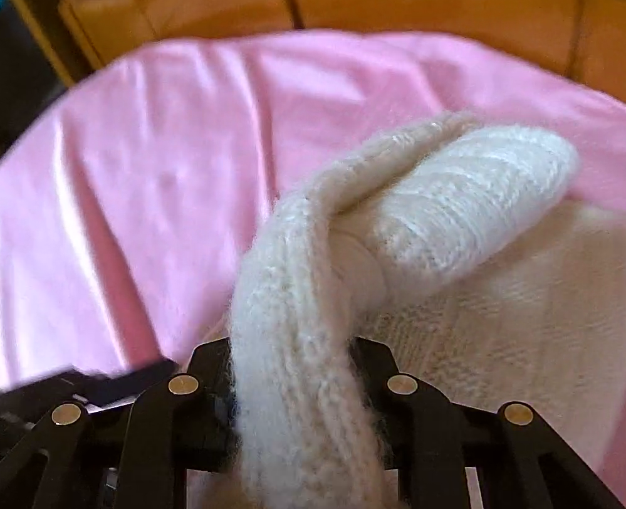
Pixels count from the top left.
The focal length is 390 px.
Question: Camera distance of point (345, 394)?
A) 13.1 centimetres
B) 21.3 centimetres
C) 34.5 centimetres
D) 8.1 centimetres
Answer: D

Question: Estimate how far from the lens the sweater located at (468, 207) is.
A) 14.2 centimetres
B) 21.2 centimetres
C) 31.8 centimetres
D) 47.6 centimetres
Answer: A

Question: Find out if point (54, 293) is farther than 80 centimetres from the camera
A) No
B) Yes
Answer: A

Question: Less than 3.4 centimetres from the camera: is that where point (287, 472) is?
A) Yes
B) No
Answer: B

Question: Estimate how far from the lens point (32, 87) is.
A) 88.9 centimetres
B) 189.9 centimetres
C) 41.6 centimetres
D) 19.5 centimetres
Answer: B

